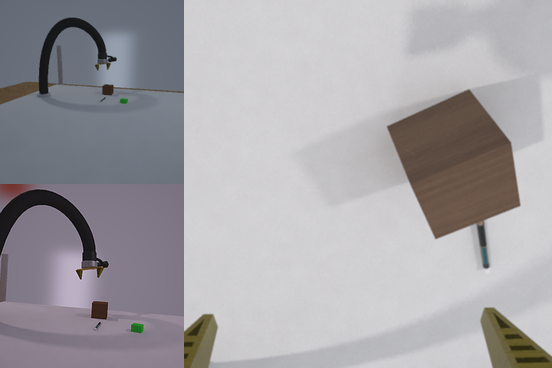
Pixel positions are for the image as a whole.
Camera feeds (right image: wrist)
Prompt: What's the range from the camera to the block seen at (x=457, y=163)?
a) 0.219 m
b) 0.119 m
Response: a

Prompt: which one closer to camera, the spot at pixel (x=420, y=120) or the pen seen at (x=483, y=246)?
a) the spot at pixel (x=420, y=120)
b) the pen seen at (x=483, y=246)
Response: a

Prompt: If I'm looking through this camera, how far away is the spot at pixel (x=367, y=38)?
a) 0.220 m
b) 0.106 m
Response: a

